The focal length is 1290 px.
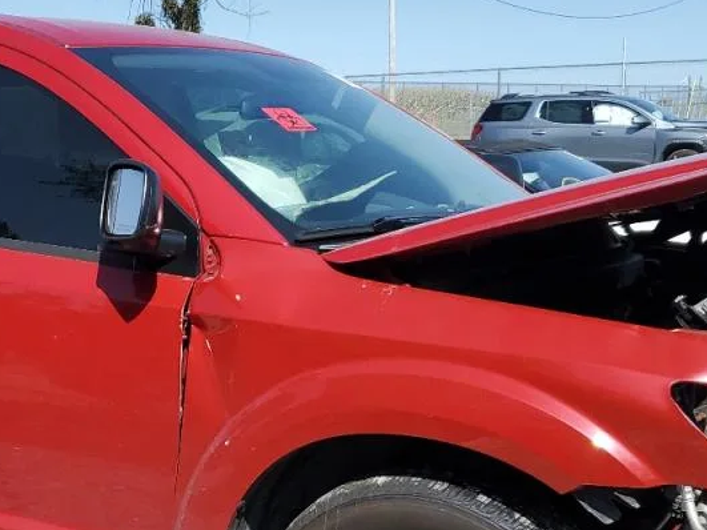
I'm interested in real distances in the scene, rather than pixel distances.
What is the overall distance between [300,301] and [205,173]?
1.45 ft

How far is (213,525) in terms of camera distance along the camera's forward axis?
10.1ft

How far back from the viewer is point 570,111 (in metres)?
22.8

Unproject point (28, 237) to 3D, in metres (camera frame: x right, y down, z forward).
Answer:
(-0.85, -0.07, 3.31)

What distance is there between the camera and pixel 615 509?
279 centimetres

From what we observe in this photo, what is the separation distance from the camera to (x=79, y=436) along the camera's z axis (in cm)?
321

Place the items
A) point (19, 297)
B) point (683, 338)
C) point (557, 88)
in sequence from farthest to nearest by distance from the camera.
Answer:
point (557, 88)
point (19, 297)
point (683, 338)

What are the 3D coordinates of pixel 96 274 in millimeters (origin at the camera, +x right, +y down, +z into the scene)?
(-640, 23, 3184)

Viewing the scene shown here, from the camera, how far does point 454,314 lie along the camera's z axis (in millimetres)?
2895

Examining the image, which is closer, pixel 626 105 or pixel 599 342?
pixel 599 342

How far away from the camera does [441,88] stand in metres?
34.4

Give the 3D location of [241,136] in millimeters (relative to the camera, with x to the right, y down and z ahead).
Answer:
(-301, -341, 3477)

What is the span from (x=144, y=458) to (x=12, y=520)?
488mm

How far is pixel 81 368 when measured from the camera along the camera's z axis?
10.4ft

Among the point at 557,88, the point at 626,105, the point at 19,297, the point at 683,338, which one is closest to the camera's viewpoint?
the point at 683,338

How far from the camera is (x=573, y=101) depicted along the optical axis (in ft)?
74.8

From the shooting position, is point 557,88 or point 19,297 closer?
point 19,297

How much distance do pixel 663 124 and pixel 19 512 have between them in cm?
2020

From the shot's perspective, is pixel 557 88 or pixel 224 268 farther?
pixel 557 88

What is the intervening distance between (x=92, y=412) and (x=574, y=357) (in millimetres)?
1198

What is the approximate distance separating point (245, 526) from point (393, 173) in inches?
46.4

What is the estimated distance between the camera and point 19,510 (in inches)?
132

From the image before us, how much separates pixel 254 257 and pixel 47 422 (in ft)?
2.32
